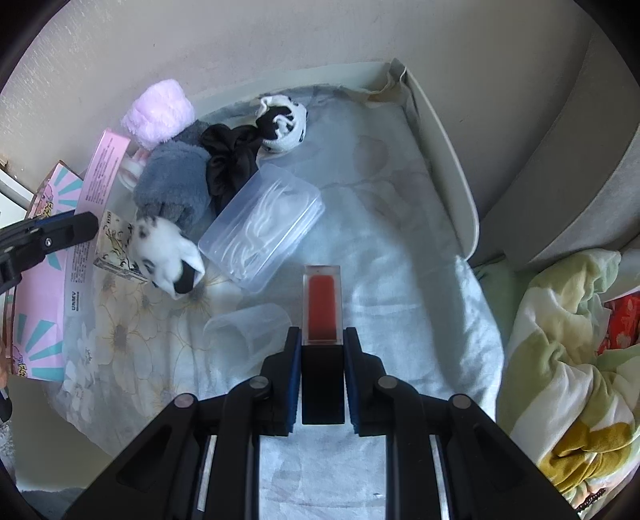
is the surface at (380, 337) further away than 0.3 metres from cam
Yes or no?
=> No
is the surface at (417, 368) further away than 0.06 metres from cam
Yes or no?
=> Yes
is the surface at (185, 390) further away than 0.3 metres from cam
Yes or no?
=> No
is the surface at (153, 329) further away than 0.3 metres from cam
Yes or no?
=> No
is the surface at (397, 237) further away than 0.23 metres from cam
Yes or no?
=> No
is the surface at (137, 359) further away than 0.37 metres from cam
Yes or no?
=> No
